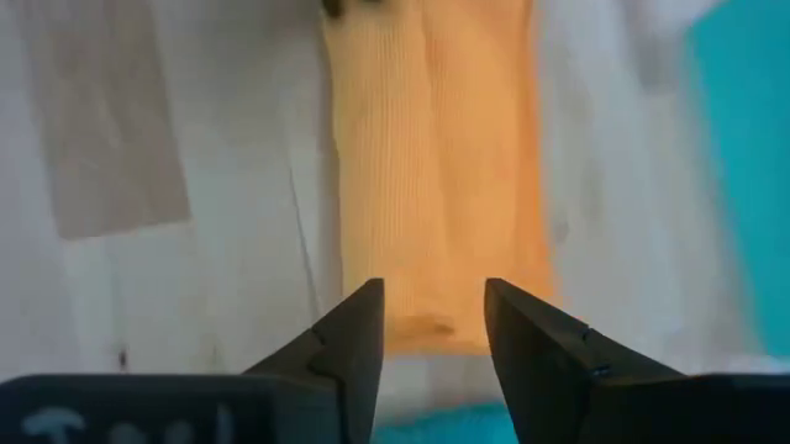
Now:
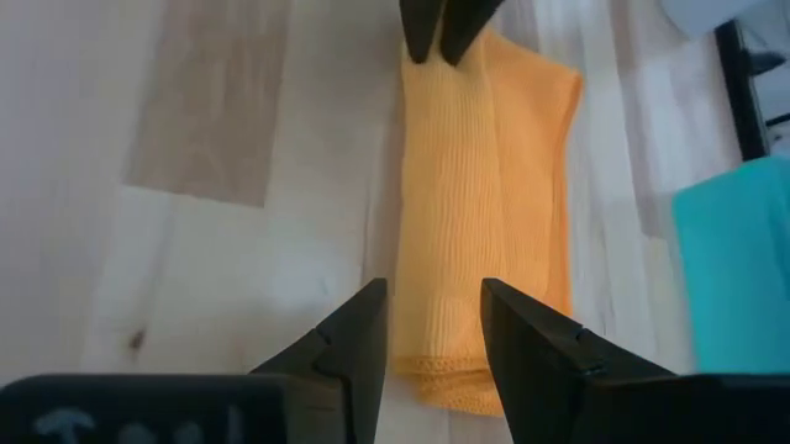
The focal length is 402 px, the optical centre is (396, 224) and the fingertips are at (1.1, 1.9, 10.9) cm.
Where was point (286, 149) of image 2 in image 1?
[193, 154]
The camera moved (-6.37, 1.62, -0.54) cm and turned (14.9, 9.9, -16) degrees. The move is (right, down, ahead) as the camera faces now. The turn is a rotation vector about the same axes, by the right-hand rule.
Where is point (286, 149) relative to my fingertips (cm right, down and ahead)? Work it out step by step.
Same point in image 1: (193, 154)
Lens distortion: small
Corrected for the turn = (193, 154) rotated by (-14.9, -9.9, 16) degrees = (121, 189)
Shift in x = 121 - 286 = -165 px
Pixels from centre = 121 - 396 = -275 px
Depth = (focal length * move right - pixels from centre * move ahead) / shift = (402 * (-6.37) - (-275) * (-0.54)) / (-165) = (-2560.74 - 148.5) / (-165) = -2709.24 / (-165) = 16.4 cm
Right of the camera = (x - centre x) * depth / focal length = (286 - 396) * 16.4 / 402 = -4.5 cm
Down from the camera = (y - centre y) * depth / focal length = (149 - 224) * 16.4 / 402 = -3.1 cm
From the fingertips = (right, down, depth) - fingertips = (-4.5, -3.1, 16.4) - (1.1, 1.9, 10.9) = (-5.6, -5.0, 5.5) cm
Between the fingers? no
